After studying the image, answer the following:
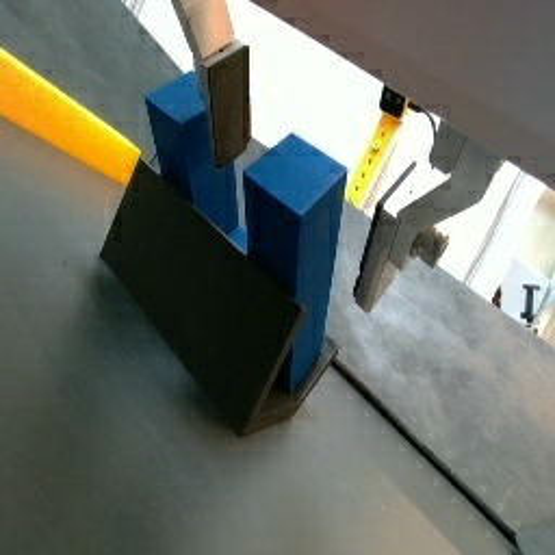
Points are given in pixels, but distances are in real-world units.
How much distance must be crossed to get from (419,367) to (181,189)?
295 millimetres

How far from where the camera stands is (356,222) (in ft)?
1.597

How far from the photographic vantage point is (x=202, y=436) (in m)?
0.126

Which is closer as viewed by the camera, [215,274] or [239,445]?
[239,445]

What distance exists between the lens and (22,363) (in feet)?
0.322

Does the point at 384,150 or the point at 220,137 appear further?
the point at 384,150

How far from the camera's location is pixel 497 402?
0.342 metres

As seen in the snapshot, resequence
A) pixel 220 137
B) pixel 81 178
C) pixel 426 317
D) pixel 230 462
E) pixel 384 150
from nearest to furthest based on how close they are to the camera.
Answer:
pixel 230 462
pixel 220 137
pixel 81 178
pixel 426 317
pixel 384 150

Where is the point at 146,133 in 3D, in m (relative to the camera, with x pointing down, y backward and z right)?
(-0.175, -0.536, -0.198)

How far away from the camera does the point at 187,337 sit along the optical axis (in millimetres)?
161

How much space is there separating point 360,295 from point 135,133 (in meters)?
0.488

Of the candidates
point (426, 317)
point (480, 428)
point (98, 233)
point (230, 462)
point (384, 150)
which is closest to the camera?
point (230, 462)

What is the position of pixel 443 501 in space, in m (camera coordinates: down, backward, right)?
(0.123, -0.249, 0.128)

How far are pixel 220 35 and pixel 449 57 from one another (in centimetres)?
9.8

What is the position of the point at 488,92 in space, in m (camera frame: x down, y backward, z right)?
(-0.026, -0.062, 0.040)

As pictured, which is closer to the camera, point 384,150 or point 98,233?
point 98,233

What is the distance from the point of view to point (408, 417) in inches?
13.02

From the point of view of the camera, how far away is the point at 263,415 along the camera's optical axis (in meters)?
0.156

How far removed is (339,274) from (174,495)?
1.177ft

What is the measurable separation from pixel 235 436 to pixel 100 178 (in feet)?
0.961

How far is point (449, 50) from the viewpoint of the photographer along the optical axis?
63 mm

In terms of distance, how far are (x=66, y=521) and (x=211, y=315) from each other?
0.090 metres

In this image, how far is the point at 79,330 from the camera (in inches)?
5.02
